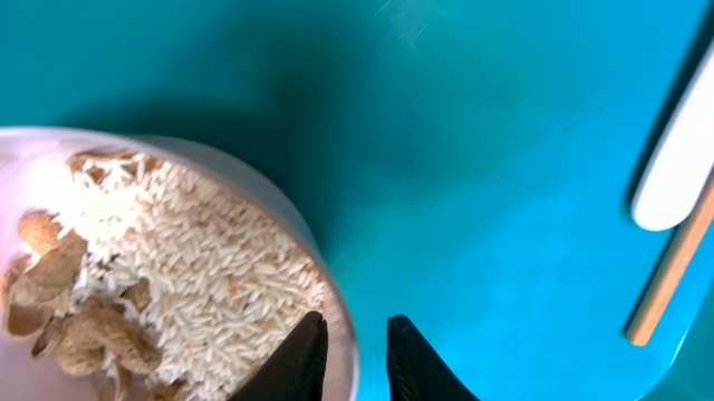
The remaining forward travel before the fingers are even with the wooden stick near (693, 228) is 5 cm.
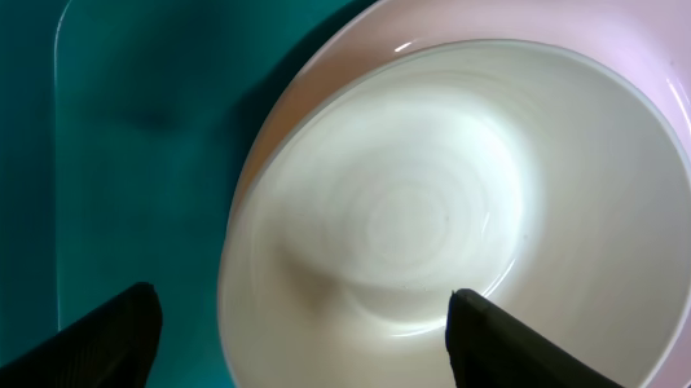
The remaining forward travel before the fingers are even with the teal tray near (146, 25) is 6 cm.
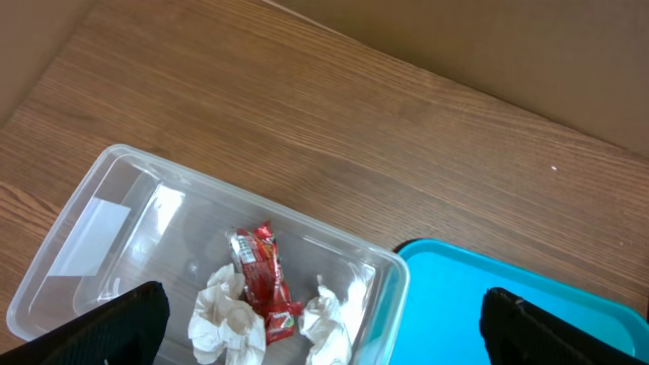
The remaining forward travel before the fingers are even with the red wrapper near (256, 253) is 22 cm.
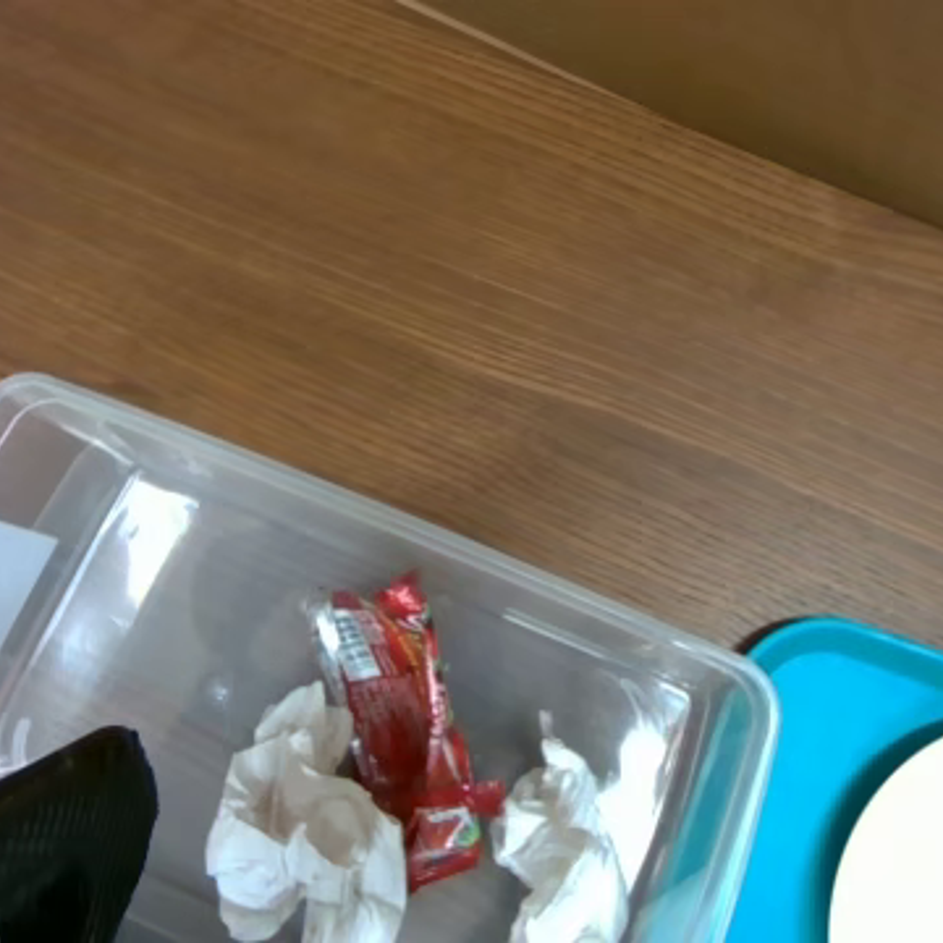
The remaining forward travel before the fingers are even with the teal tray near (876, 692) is 24 cm.
